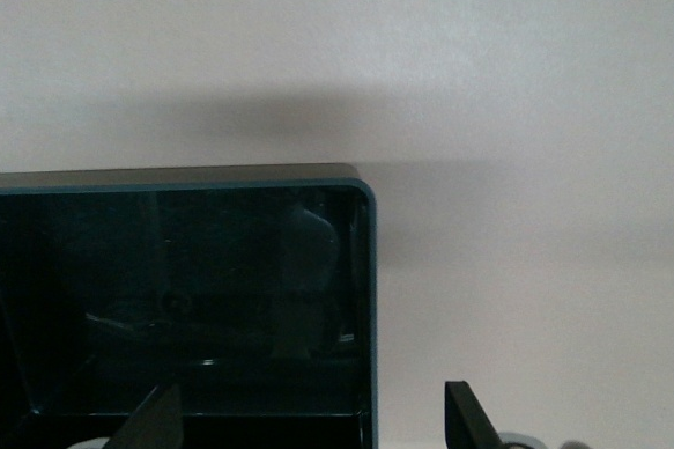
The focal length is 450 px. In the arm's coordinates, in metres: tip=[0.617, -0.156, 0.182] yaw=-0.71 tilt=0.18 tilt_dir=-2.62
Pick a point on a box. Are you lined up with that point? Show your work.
Box: at (222, 282)
Where the gripper would land: (341, 235)
Offset right in the image ≈ -0.095 m
Offset up in the image ≈ -0.041 m
Image right, in the arm's axes = (cos(yaw), sin(yaw)) = (cos(-0.71), sin(-0.71)) = (0.758, -0.652)
Image up, in the arm's axes = (-sin(yaw), cos(yaw)) = (0.652, 0.758)
Move = offset right × image right + offset up × image up = -0.095 × (0.758, -0.652) + (-0.041) × (0.652, 0.758) = (-0.099, 0.031) m
New position = tip + move = (0.617, -0.156) + (-0.099, 0.031) = (0.518, -0.125) m
Distance to move = √((-0.099)² + 0.031²) = 0.104 m
Lined up (within 0.02 m)? 0.104 ≥ 0.02, so no
